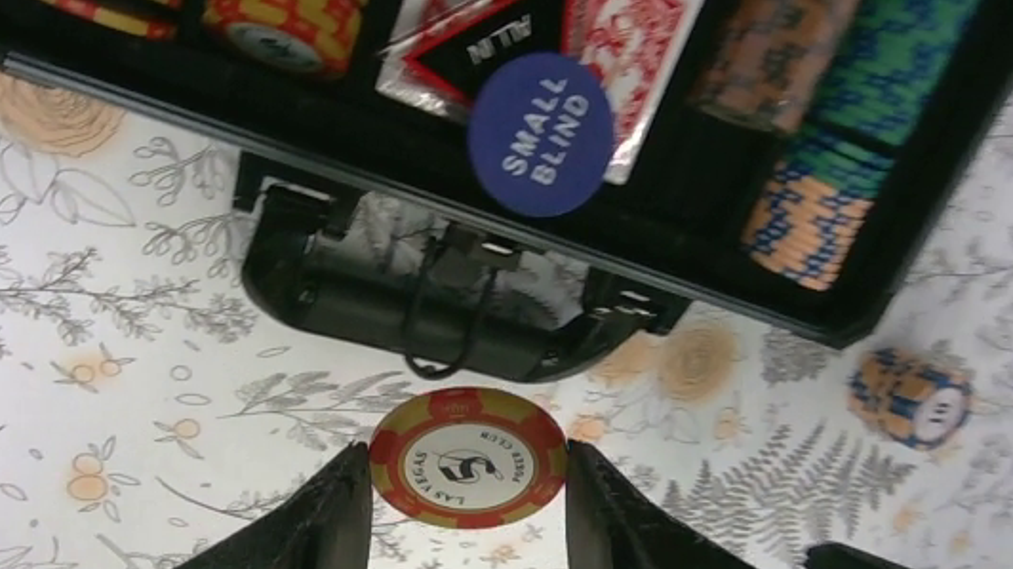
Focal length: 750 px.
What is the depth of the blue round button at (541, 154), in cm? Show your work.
True span ≈ 4.7 cm
Edges: (541, 54), (541, 215)
Span in the image = 215 - 54 = 161 px
Distance = focal length × true span / span in the image = 750 × 4.7 / 161 = 21.9 cm
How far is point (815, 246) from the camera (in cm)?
26.5
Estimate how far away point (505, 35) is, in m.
0.22
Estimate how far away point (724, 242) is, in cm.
27.2
